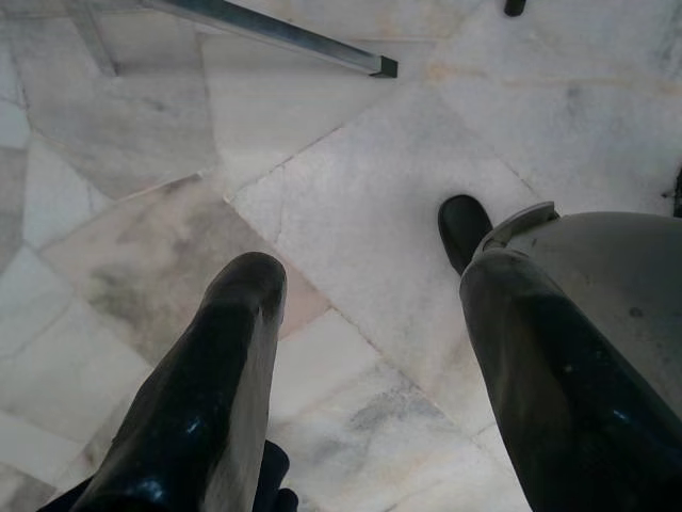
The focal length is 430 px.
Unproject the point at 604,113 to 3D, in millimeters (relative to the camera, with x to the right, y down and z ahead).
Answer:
(338, -188, 553)

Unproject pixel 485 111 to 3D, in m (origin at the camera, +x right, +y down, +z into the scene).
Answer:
(0.188, -0.196, 0.570)

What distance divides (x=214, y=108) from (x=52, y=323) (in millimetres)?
462

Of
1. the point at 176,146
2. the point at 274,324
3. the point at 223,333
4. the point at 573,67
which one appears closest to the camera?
the point at 223,333

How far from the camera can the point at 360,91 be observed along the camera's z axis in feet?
1.916

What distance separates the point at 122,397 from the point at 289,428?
0.972 feet

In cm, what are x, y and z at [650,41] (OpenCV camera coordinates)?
(38.1, -27.1, 53.1)

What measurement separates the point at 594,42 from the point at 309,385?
2.020 feet

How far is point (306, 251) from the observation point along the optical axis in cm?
63.3

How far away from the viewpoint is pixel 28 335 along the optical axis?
2.401 ft

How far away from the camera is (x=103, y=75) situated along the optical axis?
620 mm

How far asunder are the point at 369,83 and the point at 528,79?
208mm

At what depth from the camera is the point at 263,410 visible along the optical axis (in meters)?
0.085

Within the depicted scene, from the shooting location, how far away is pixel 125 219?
66.1cm

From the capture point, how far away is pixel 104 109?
0.631 metres

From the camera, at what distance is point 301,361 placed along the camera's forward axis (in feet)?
2.184

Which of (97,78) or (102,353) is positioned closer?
(97,78)

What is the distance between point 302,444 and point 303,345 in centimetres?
17.2

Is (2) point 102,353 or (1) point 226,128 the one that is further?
(2) point 102,353

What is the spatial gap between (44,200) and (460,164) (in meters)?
0.647

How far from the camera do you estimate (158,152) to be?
63.3 cm

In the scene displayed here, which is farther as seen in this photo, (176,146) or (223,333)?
(176,146)

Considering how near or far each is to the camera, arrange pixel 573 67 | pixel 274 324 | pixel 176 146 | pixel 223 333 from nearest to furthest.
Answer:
pixel 223 333, pixel 274 324, pixel 573 67, pixel 176 146
